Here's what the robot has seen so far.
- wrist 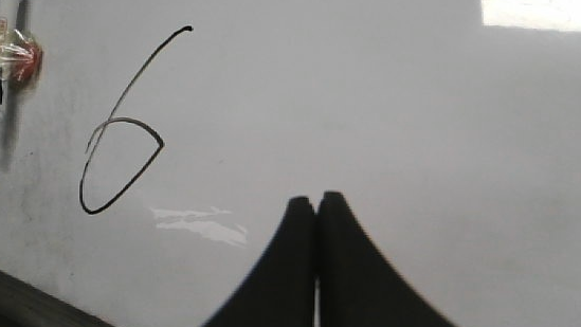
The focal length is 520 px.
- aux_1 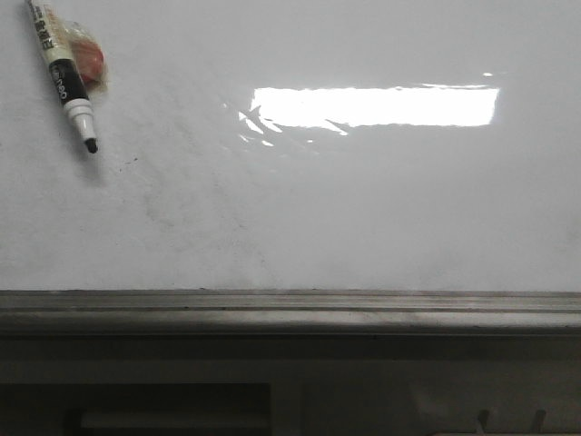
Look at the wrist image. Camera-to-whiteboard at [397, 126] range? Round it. The whiteboard at [397, 126] has a depth from the camera of 10 inches.
